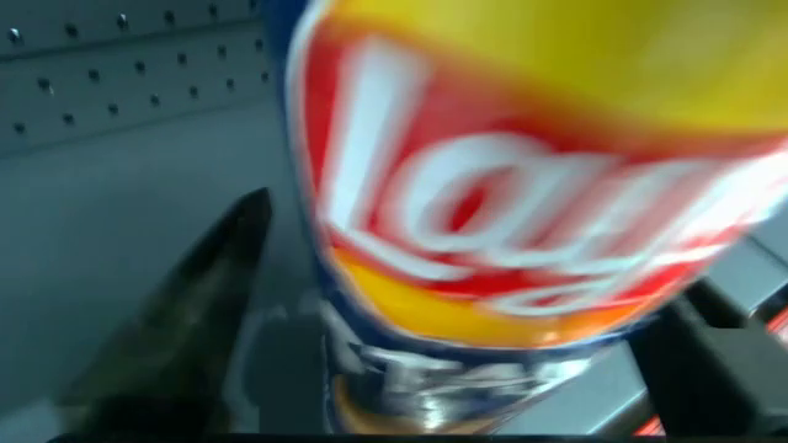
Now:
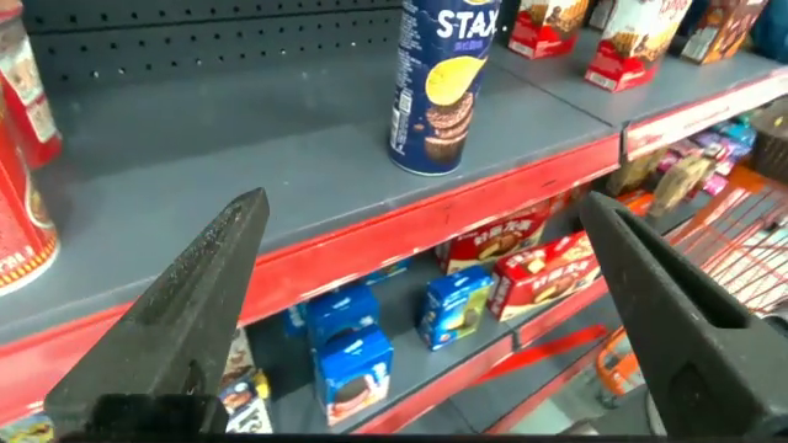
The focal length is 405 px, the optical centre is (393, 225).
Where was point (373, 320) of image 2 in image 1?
out of view
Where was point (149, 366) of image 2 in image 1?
on the gripper
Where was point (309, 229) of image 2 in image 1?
out of view
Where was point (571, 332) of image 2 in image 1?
hidden
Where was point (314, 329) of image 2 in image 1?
out of view
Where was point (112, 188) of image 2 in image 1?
out of view
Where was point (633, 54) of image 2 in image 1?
out of view
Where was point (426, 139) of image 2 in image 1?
out of view
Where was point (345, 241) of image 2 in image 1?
out of view
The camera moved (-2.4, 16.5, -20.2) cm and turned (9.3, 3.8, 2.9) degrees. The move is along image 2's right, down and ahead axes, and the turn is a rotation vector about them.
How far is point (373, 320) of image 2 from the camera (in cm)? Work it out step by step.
Same point in image 1: out of view, so can't triangulate
Estimated depth ~ 56.3 cm
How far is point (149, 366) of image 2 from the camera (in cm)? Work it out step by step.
Same point in image 1: it moves with the camera, so can't triangulate
Estimated depth ~ 6.8 cm
